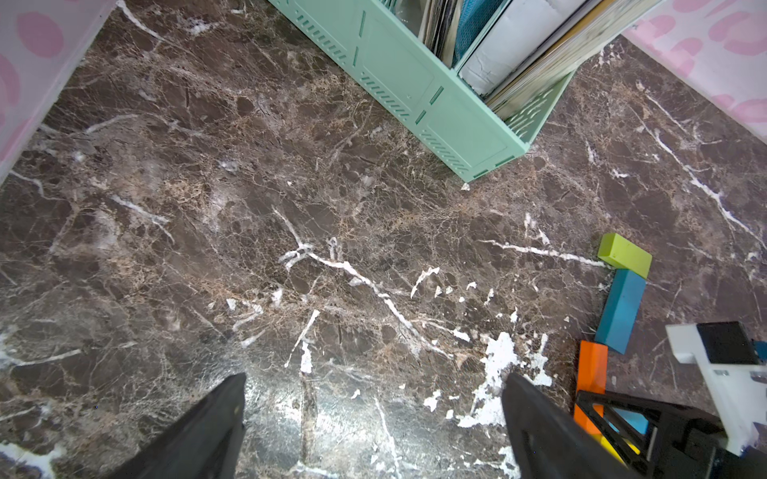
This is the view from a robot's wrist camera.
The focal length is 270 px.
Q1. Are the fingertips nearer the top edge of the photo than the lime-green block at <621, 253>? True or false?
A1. False.

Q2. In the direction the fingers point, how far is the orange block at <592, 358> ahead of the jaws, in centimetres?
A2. 15.1 centimetres.

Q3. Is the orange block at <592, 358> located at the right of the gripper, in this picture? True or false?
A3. True.

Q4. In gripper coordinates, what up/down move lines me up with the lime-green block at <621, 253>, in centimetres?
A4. Down by 7.0 centimetres.

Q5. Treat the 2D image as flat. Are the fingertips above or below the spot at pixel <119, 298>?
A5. Below.

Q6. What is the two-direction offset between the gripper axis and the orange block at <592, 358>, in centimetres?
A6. Right by 24.6 centimetres, then down by 16.1 centimetres.

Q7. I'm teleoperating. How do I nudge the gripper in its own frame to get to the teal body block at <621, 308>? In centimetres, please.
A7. Right by 28.9 centimetres, then down by 12.1 centimetres, then forward by 18.3 centimetres.

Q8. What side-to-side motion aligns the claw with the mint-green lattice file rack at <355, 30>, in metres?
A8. Left by 0.016 metres.

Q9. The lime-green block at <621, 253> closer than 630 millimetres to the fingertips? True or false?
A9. True.

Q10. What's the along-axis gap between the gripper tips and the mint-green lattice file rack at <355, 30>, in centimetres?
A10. 21.5 centimetres.

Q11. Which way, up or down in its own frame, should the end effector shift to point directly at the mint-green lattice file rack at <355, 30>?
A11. Up.

